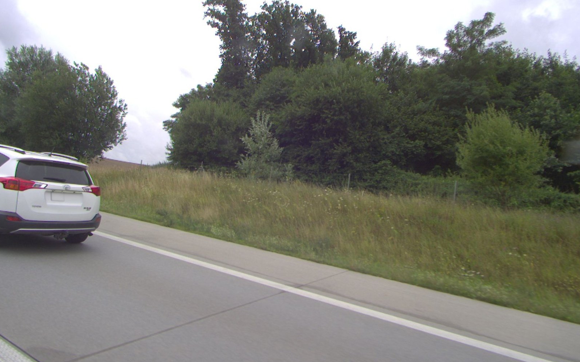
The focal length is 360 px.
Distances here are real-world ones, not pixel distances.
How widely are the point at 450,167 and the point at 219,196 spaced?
19.6 metres

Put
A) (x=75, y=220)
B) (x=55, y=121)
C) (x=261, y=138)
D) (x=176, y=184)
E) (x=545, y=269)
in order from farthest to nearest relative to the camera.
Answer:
1. (x=55, y=121)
2. (x=261, y=138)
3. (x=176, y=184)
4. (x=545, y=269)
5. (x=75, y=220)

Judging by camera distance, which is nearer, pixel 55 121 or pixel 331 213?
pixel 331 213

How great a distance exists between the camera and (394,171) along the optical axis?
28.5m

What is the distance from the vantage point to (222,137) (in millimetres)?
34821

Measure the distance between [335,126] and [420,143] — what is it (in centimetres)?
668

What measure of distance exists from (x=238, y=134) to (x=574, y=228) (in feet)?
93.3

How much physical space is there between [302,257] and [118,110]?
32.9m

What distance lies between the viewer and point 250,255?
8.37 metres

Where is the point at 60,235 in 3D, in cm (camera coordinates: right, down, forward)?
(-313, 71, 473)

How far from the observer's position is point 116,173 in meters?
23.1

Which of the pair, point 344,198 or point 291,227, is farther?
point 344,198

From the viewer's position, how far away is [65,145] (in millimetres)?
33814

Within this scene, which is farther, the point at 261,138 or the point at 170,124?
the point at 170,124

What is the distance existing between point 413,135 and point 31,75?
35504 mm

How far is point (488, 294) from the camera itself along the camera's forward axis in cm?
726

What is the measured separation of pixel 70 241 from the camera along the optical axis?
4.77m

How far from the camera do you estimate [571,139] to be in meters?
25.5

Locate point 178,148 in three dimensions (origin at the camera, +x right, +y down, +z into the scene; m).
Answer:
(-12.02, -3.42, 38.01)

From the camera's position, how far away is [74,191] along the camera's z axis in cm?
504

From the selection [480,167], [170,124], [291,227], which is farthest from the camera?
[170,124]

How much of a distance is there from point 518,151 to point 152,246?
16.7 m

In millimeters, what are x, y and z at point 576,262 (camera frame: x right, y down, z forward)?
(8516, 2354, 10953)
